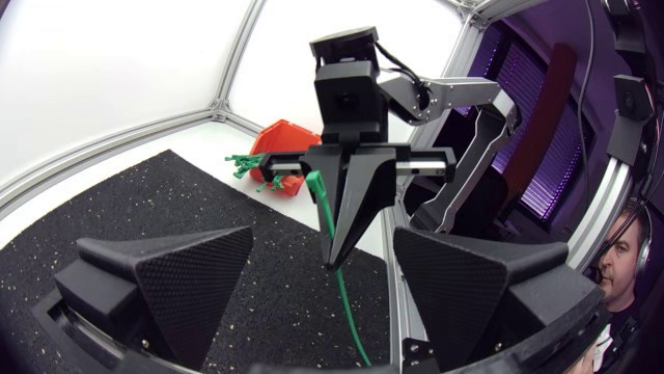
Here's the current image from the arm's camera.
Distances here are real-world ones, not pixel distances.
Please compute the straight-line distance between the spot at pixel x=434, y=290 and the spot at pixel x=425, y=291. Approximately 0.007 metres
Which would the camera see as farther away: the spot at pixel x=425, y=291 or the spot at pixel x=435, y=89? The spot at pixel x=435, y=89
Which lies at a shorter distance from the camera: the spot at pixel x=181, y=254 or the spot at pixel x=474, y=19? The spot at pixel x=181, y=254
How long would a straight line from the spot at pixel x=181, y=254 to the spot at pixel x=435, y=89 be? Approximately 0.299 metres
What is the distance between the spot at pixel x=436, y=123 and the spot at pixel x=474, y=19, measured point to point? Approximately 0.404 metres
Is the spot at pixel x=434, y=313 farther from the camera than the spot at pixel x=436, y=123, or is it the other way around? The spot at pixel x=436, y=123
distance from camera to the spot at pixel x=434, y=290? Approximately 0.073 metres
